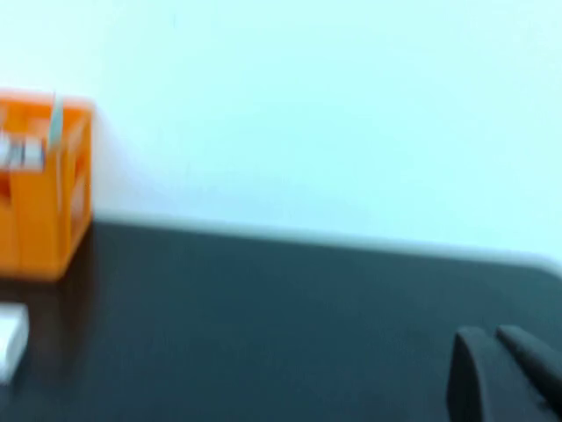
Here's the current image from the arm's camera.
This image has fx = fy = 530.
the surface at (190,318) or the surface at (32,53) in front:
The surface at (190,318)
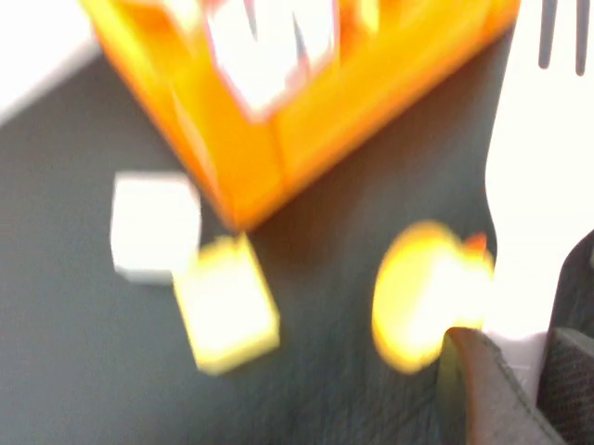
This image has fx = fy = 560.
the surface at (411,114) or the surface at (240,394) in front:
The surface at (240,394)
